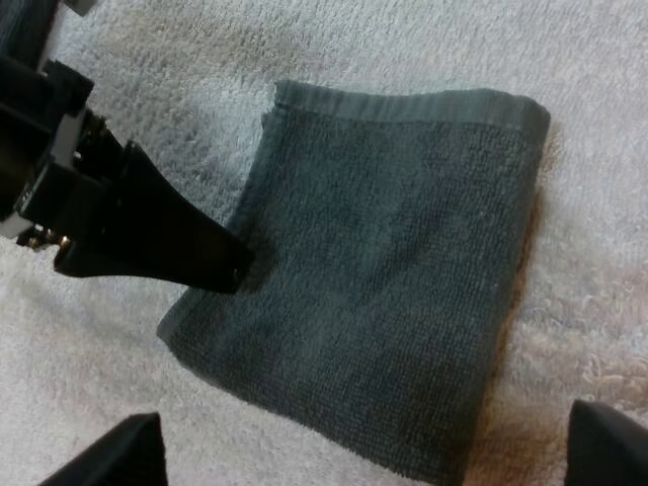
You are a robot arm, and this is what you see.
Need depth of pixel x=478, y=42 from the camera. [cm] 28.1
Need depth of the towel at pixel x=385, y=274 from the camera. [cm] 24.4
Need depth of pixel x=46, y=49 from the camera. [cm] 39.7
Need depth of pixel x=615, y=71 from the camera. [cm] 25.4
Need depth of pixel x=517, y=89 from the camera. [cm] 27.2
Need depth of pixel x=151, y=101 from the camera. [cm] 35.5
